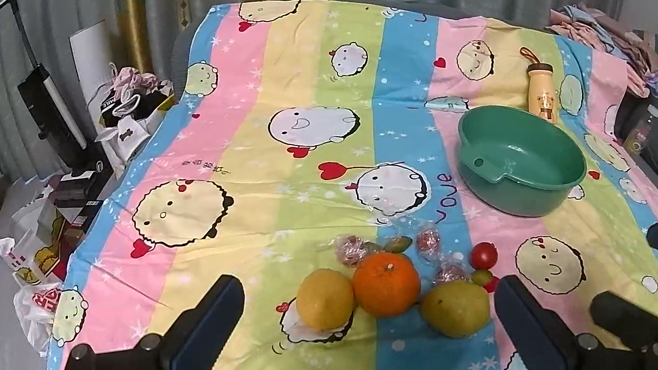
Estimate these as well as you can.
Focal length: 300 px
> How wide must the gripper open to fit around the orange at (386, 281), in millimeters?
Approximately 61 millimeters.
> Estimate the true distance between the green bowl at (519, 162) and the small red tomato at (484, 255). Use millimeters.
Approximately 241 millimeters.
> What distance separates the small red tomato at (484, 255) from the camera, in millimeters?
Approximately 312 millimeters.
